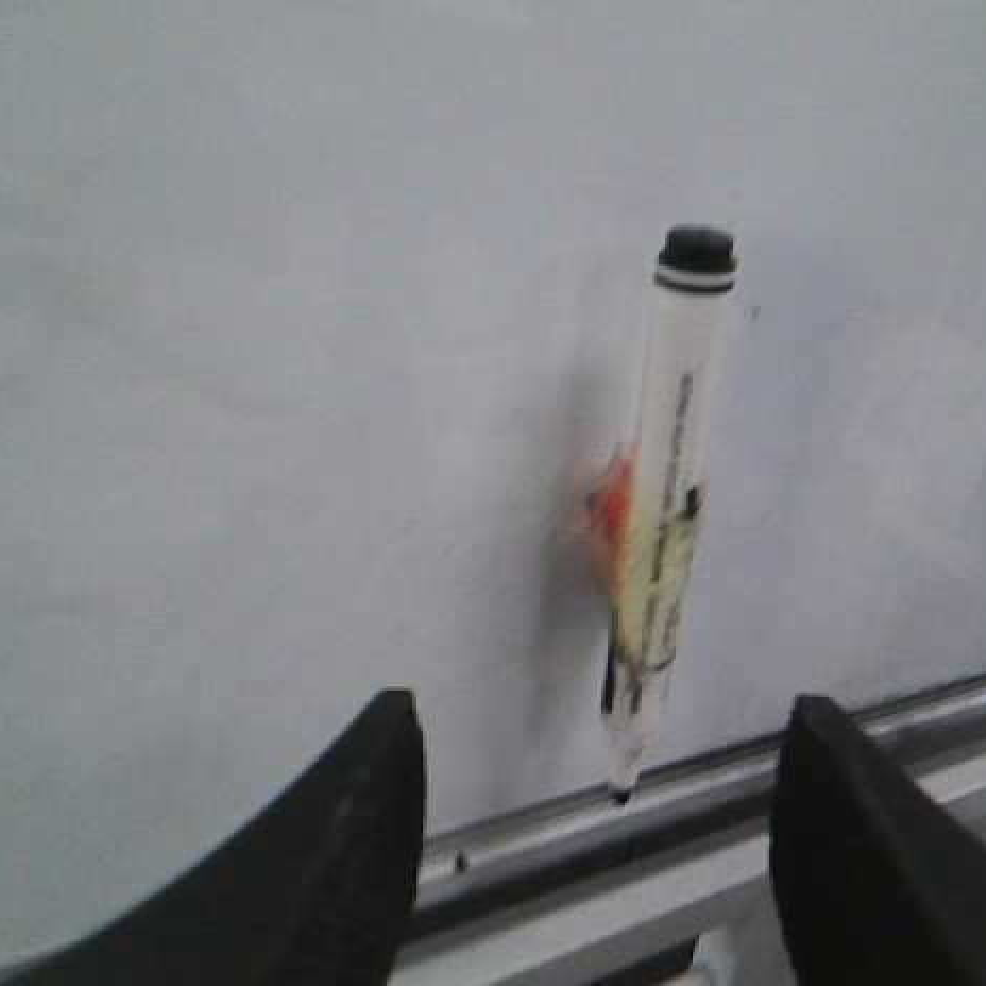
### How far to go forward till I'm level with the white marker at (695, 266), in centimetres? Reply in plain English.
Counting only the direction the gripper points, the white marker at (695, 266) is ahead of the jaw tips by 9.2 cm.

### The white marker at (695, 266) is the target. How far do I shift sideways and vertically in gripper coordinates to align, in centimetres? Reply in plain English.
The in-plane displacement from the gripper axis to the white marker at (695, 266) amounts to 1.7 cm to the right and 4.0 cm up.

